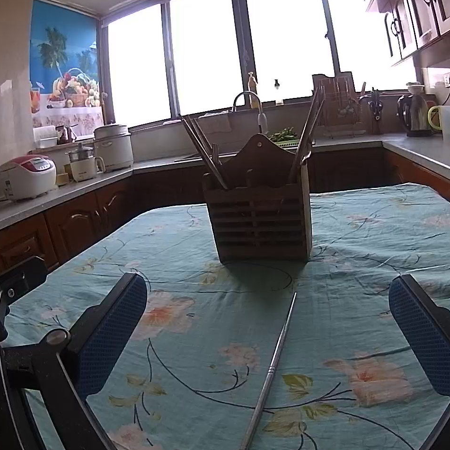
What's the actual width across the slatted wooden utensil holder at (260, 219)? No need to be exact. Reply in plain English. Something like 5 in.
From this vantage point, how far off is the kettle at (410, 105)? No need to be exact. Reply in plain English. 50 in from the camera.
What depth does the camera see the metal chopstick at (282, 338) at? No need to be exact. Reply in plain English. Approximately 9 in.
